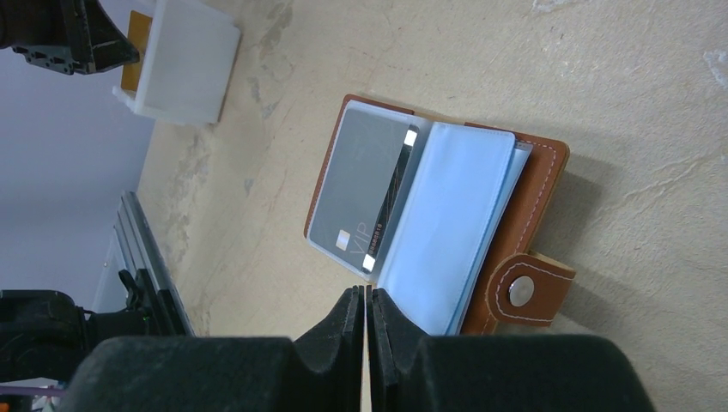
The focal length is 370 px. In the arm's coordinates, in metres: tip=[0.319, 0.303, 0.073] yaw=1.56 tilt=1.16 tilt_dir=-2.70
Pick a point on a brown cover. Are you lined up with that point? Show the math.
Brown cover: pixel (509, 263)
Going straight down, the gripper lands at: (420, 276)
Gap right in the picture: about 0.051 m
Gap up in the picture: about 0.005 m
Picture right, in the arm's axes = (cos(yaw), sin(yaw)) = (cos(1.56), sin(1.56)) = (0.011, 1.000)
Picture up, in the arm's axes = (-sin(yaw), cos(yaw)) = (-1.000, 0.011)
Move = gap right * picture right + gap up * picture up = 0.051 * (0.011, 1.000) + 0.005 * (-1.000, 0.011) = (-0.004, 0.051) m
Goal = tip + move = (0.319, 0.303) + (-0.004, 0.051) = (0.315, 0.354) m
Distance to move = sqrt((-0.004)^2 + 0.051^2) = 0.051 m
Lined up (within 0.02 m)? 0.051 >= 0.02, so no
